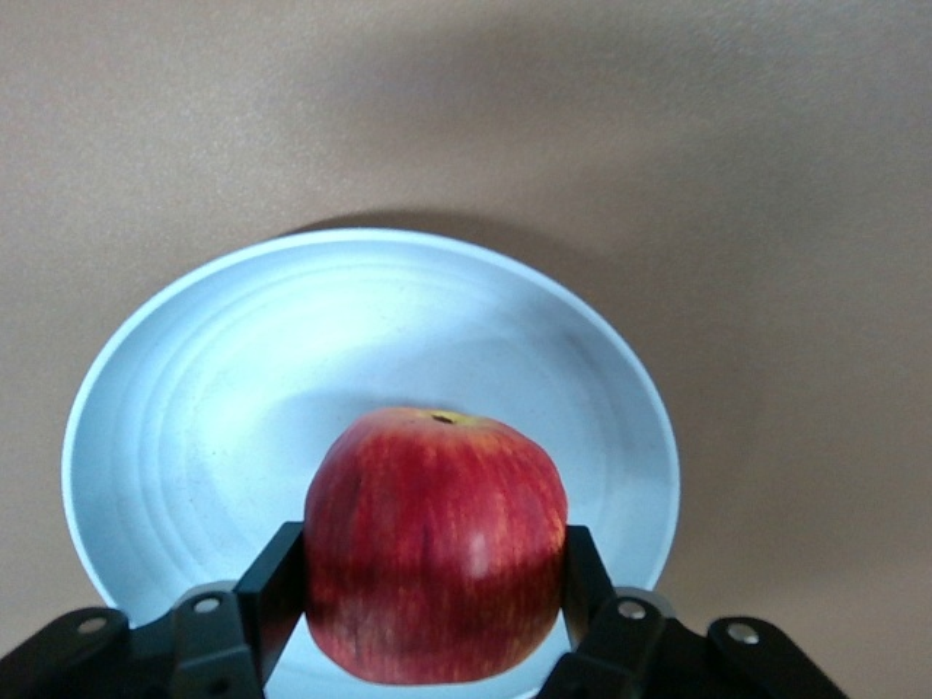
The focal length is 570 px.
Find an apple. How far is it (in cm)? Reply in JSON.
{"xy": [434, 546], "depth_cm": 12.3}
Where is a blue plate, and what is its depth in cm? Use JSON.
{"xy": [217, 408], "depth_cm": 18.6}
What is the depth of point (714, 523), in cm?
22.4
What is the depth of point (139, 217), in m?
0.17
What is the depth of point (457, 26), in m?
0.15
